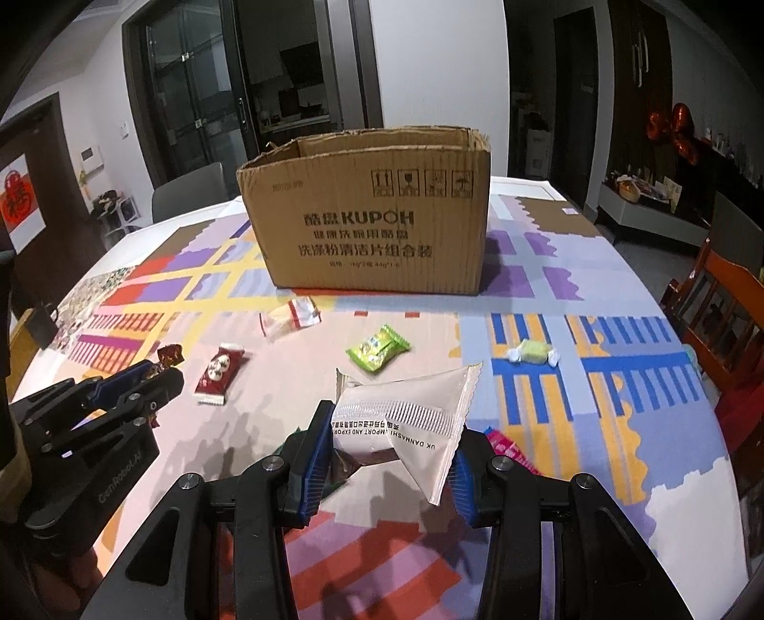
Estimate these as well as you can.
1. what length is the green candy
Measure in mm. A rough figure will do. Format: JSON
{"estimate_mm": 43}
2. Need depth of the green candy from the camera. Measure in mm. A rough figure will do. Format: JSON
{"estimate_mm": 239}
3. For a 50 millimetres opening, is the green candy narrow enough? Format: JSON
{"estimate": true}
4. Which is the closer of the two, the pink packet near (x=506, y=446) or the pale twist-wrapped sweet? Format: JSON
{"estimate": "pink packet"}
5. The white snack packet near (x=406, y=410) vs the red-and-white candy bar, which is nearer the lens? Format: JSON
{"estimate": "white snack packet"}
